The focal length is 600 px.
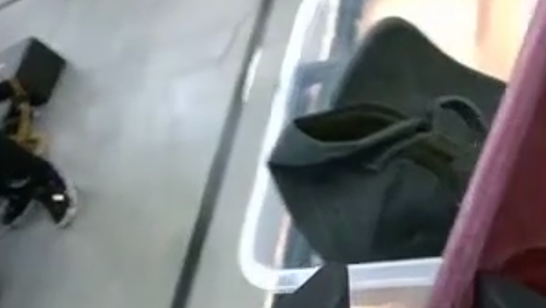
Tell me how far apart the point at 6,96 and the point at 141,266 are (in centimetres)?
144.5

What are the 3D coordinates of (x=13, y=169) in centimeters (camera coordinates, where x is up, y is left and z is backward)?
(-6.8, 102.3, -255.6)

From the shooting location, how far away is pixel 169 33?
9.026ft

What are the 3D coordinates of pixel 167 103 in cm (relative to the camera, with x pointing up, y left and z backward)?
(19.6, 40.4, -245.7)

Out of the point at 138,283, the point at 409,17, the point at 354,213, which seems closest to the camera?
the point at 354,213

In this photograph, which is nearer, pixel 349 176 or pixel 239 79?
pixel 349 176

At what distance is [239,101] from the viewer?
217.5 cm

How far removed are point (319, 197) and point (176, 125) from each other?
198.8 cm

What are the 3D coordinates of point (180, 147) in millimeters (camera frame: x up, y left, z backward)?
(20, 326, -2251)

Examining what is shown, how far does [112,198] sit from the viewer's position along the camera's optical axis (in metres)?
2.333

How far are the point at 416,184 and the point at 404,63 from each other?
0.104m

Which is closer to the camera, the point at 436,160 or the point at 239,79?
the point at 436,160

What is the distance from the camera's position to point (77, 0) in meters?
3.611

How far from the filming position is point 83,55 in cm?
317.0

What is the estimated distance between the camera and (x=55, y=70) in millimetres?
3181

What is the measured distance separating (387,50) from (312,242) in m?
0.165

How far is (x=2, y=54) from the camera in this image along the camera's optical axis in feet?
10.346

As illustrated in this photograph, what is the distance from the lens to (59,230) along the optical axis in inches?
96.19

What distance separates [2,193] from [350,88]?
8.096 feet

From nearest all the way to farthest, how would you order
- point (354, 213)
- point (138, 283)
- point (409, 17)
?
point (354, 213) < point (409, 17) < point (138, 283)

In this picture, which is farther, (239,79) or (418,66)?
(239,79)

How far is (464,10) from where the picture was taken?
0.586 meters

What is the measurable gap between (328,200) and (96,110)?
8.307ft
